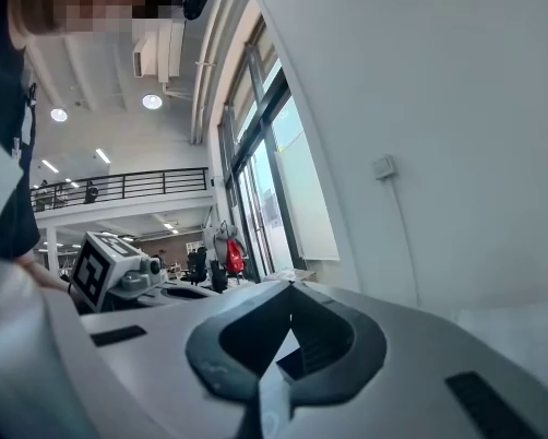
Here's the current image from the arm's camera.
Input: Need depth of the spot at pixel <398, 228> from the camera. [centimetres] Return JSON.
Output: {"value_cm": 54.5}
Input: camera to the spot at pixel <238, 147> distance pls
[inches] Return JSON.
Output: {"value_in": 108.7}
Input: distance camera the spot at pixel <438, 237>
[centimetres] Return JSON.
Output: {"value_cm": 41.3}
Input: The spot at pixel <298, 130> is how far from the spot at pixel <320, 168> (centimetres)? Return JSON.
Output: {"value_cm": 92.0}
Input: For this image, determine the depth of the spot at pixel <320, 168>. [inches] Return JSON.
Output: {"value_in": 33.5}
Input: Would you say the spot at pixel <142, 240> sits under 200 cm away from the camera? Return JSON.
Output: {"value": false}
